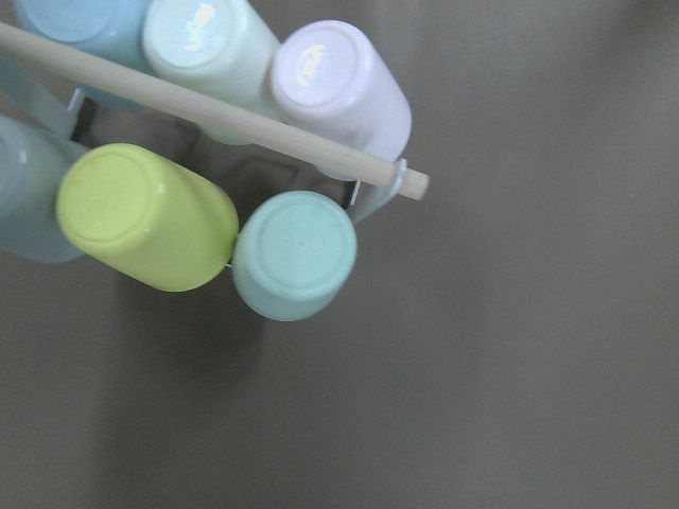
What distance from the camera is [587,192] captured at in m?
0.457

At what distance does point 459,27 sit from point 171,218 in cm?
34.3

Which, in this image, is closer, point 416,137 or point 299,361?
point 299,361

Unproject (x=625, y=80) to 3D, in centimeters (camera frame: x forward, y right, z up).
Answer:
(47.2, 27.4, 17.0)

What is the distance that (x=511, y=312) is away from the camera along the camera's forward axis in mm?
436

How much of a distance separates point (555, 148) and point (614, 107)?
0.252 ft

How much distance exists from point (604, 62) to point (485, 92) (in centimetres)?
12.8

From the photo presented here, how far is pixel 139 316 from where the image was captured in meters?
0.384

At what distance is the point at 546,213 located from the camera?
448mm

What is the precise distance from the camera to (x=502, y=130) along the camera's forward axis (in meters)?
0.447

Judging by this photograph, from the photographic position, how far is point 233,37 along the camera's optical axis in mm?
245

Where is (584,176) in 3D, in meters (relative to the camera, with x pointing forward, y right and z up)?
(0.457, 0.226, 0.075)

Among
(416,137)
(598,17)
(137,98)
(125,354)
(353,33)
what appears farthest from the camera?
(598,17)

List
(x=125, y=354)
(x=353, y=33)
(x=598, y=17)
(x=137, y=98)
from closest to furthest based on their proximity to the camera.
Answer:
(x=137, y=98)
(x=353, y=33)
(x=125, y=354)
(x=598, y=17)

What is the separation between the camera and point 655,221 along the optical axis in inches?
18.32

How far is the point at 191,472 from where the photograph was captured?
0.381 meters

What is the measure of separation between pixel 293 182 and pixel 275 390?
0.171 m

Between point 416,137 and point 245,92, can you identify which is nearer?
point 245,92

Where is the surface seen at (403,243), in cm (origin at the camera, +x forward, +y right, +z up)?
(42.5, 5.5, 1.2)

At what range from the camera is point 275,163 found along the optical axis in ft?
1.343

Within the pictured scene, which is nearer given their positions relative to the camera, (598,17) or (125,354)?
(125,354)

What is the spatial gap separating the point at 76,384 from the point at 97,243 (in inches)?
8.04

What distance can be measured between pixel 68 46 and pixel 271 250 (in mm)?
140
